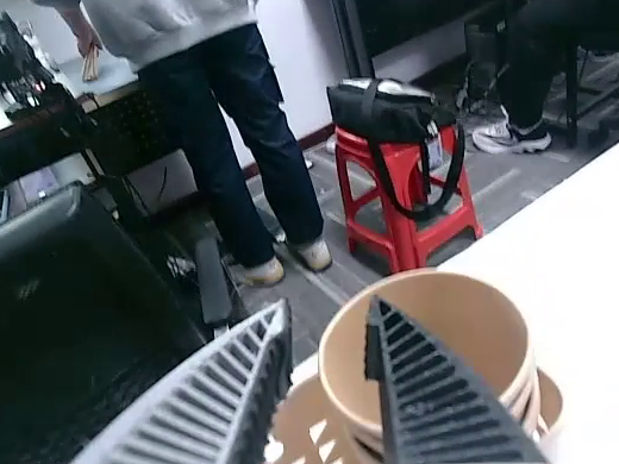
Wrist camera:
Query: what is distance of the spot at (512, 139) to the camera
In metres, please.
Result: About 2.090 metres from the camera.
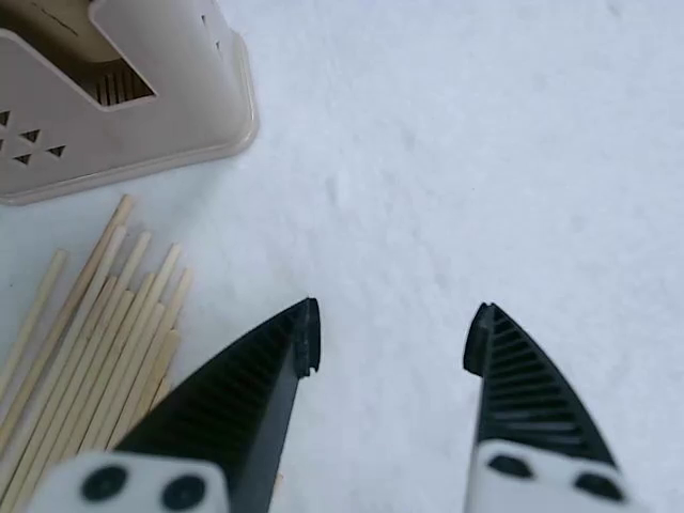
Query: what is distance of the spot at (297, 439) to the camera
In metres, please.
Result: About 0.210 metres from the camera.
